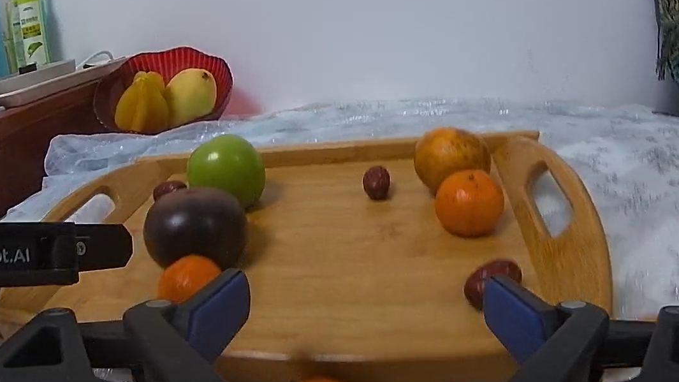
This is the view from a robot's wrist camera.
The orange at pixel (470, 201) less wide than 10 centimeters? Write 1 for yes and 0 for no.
1
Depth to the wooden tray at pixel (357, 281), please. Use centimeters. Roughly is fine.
26 centimeters.
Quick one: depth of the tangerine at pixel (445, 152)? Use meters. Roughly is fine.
0.31 meters.
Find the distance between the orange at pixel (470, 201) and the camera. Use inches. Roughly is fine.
11 inches.
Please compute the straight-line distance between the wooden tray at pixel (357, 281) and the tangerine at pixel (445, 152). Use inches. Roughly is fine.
4 inches.
